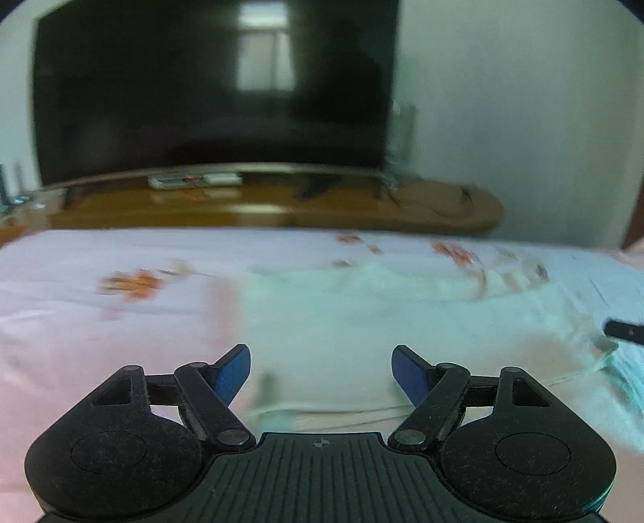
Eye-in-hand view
Can you tell how far the spot at (186,138) is from the camera? Answer in a sentence. Answer: The range from the camera to the spot at (186,138) is 26.9 in.
Depth check: which is nearer the camera, the spot at (350,385) or the spot at (287,123)? Answer in a sentence. Answer: Between the spot at (287,123) and the spot at (350,385), the nearer to the camera turns out to be the spot at (350,385).
Can you tell how far the spot at (393,38) is from the camera? Answer in a sentence. Answer: The photo places the spot at (393,38) at a depth of 22.0 in.
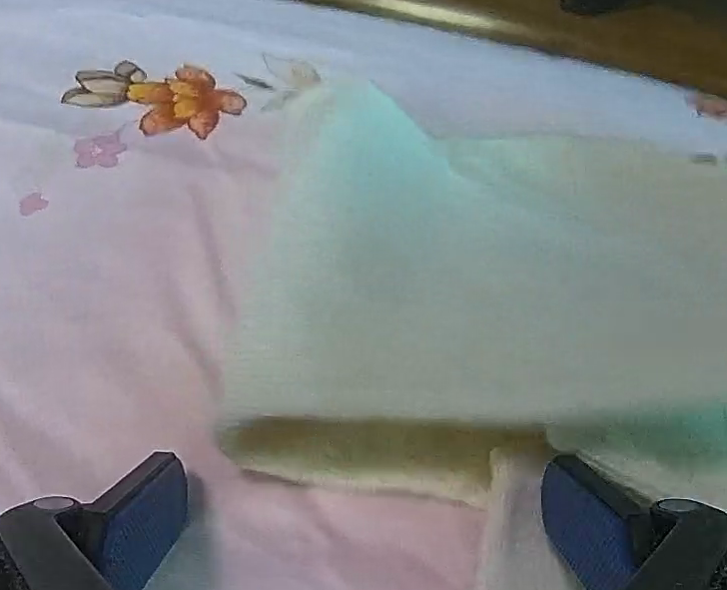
Can you tell how far the spot at (531,126) is from the camera? Answer in a sentence. Answer: The range from the camera to the spot at (531,126) is 11.2 in.
Depth check: which is nearer the camera, the spot at (486,136) or the spot at (133,162)? Answer in a sentence. Answer: Between the spot at (133,162) and the spot at (486,136), the nearer to the camera turns out to be the spot at (133,162).
Can you tell how far the spot at (440,587) is from the camera? Answer in a sentence. Answer: The photo places the spot at (440,587) at a depth of 5.3 in.
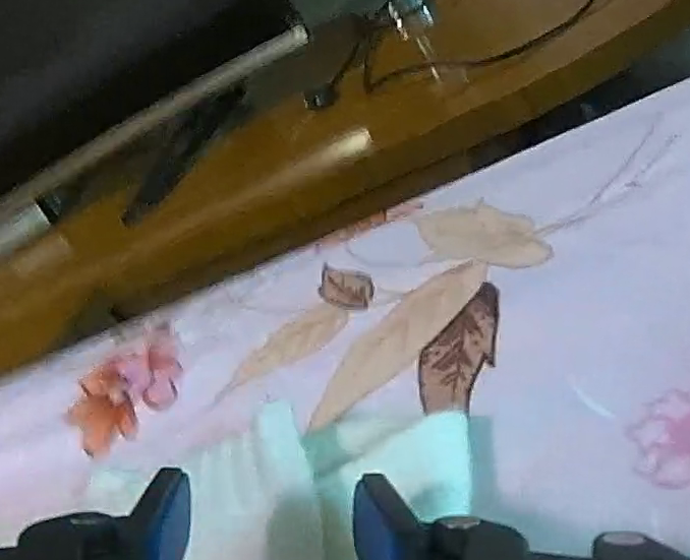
Can you tell how far the spot at (342,379) is from the camera? Answer in a sentence. Answer: The range from the camera to the spot at (342,379) is 9.3 in.
Depth check: which is nearer the camera, the spot at (465,275) or the spot at (476,469)? Answer in a sentence. Answer: Between the spot at (476,469) and the spot at (465,275), the nearer to the camera turns out to be the spot at (476,469).
Can you tell how far the spot at (53,488) is from the camera? Answer in a sentence. Answer: The photo places the spot at (53,488) at a depth of 10.8 in.
